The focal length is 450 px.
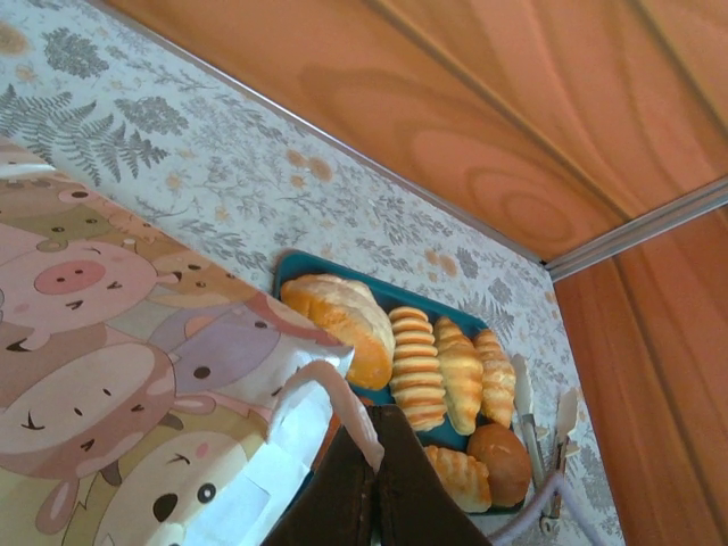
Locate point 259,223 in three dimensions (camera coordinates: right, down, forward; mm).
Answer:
(-119, -55, 507)

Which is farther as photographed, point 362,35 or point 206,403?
point 362,35

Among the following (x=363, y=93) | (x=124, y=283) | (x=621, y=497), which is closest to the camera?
(x=124, y=283)

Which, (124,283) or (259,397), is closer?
(259,397)

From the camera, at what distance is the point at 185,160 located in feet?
1.57

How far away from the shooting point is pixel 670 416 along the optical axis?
0.75 m

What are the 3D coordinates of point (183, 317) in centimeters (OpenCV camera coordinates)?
(-7.8, 2.0, 19.1)

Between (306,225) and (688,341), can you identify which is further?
(688,341)

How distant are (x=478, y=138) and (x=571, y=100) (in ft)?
0.48

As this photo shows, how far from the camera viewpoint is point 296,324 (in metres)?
0.21

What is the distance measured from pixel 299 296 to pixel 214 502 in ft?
1.06

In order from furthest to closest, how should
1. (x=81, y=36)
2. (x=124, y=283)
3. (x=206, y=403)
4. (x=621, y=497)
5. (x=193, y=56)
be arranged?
(x=621, y=497), (x=193, y=56), (x=81, y=36), (x=124, y=283), (x=206, y=403)

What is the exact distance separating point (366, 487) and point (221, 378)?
0.396 ft

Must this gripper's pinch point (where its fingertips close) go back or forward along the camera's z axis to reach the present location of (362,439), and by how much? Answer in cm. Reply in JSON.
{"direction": "back", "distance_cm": 2.2}

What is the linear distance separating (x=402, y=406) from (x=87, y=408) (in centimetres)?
37.8

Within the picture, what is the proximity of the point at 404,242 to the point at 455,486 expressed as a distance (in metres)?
0.34

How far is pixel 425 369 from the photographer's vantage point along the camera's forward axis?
0.51 m

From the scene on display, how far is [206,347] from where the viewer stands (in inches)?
7.11

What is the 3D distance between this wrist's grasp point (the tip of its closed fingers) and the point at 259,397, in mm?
82

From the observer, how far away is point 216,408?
158 millimetres

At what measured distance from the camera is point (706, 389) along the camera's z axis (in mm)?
726

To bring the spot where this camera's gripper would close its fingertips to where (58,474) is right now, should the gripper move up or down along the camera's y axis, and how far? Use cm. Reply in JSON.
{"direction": "down", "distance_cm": 3.0}

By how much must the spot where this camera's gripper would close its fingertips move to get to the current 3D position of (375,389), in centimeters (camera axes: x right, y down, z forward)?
(1.1, 9.5, 38.8)

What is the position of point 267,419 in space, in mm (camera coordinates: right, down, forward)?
(-34, 52, 157)

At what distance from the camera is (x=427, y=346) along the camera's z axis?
1.731 feet

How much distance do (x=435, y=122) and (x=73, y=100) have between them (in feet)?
1.59

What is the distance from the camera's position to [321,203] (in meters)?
0.59
